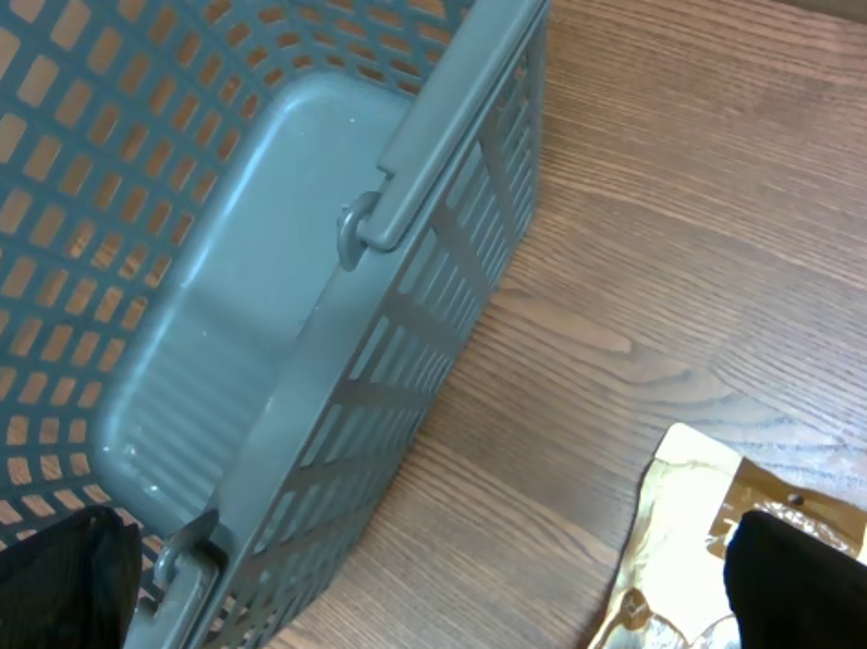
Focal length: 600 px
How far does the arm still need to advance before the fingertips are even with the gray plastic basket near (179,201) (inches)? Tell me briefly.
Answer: Still 14.3 inches.
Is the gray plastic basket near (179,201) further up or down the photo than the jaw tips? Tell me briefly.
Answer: The gray plastic basket near (179,201) is further up in the photo.
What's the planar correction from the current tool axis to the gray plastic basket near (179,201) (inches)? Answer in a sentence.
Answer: Shift 6.9 inches left and 1.3 inches down.
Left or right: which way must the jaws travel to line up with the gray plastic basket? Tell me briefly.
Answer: Left.
